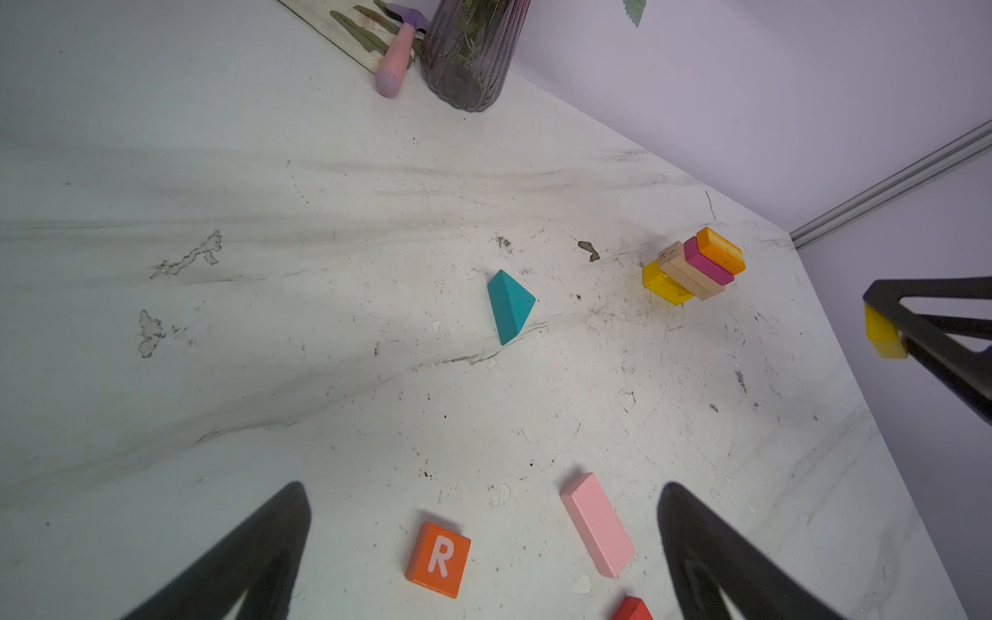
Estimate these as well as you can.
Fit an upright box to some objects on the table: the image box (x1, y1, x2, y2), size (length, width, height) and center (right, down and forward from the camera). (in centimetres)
1. pink rectangular block: [561, 473, 635, 578]; [6.4, 3.0, 1.5]; [7.6, 15.4, 27.4] cm
2. teal triangular block: [487, 270, 536, 345]; [5.5, 2.6, 3.1]; [1.3, -0.2, 31.3] cm

